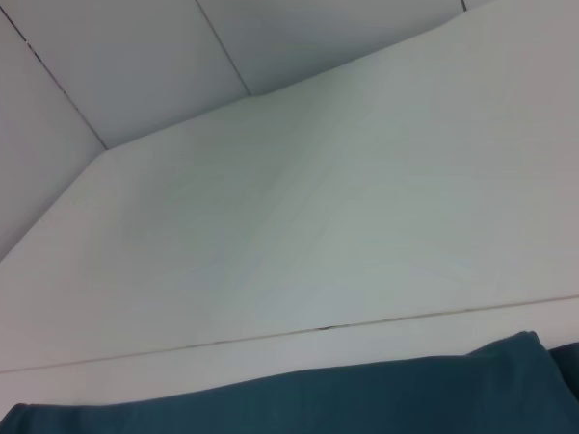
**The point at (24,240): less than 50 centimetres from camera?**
No.

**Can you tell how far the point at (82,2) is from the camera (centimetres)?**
100.4 centimetres.

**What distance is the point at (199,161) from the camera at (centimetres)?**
91.8 centimetres.

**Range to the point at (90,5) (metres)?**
1.004 metres.

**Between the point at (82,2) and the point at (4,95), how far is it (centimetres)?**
22.6 centimetres.

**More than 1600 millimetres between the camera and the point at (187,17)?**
No.

